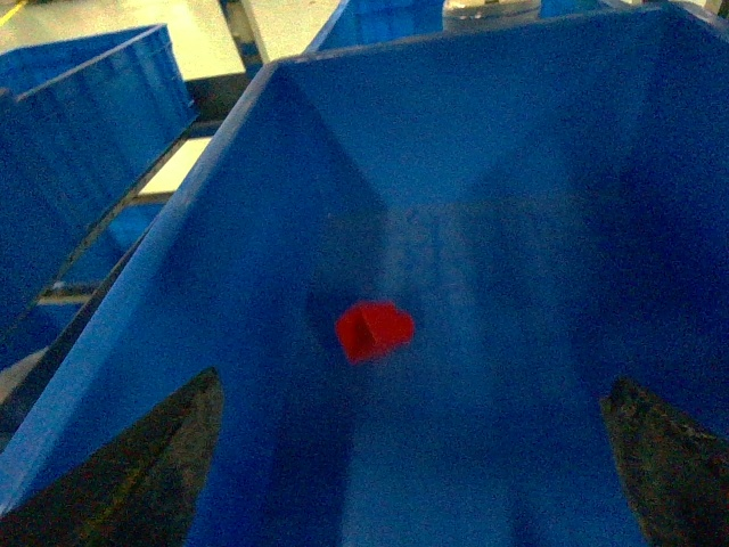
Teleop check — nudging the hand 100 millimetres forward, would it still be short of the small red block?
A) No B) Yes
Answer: B
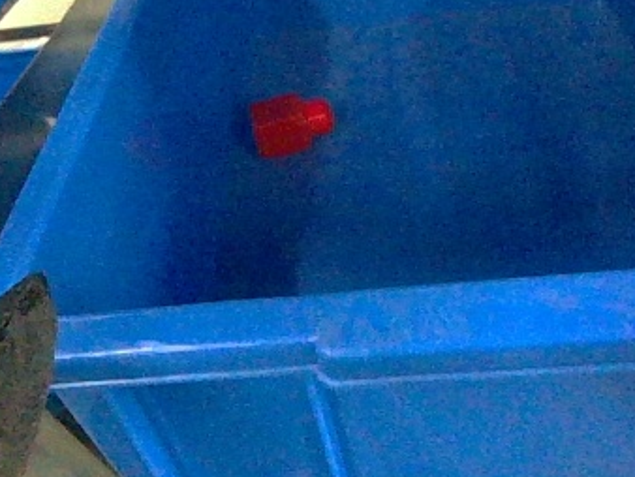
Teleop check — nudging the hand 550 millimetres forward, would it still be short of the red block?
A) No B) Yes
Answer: A
